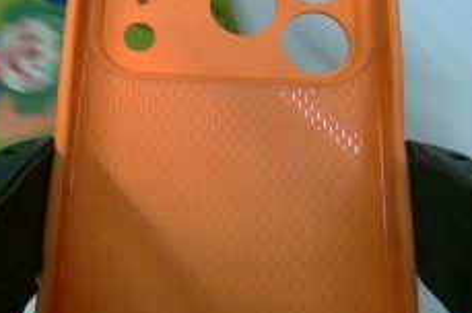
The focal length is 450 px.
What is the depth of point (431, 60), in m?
0.17
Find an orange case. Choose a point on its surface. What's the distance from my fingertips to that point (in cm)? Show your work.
Where the fingertips would meet: at (216, 155), depth ~ 11.2 cm
Orange case: at (231, 256), depth ~ 8.6 cm
Ahead = object depth - fingertip depth = 8.6 - 11.2 = -2.6 cm
Right of the fingertips ~ 0.1 cm
Down from the fingertips ~ 1.8 cm
Straight-line distance = sqrt(ahead**2 + right**2 + down**2) = sqrt((-2.6)**2 + 0.1**2 + 1.8**2) = 3.2 cm
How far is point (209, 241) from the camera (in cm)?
8.7
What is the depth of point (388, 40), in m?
0.09
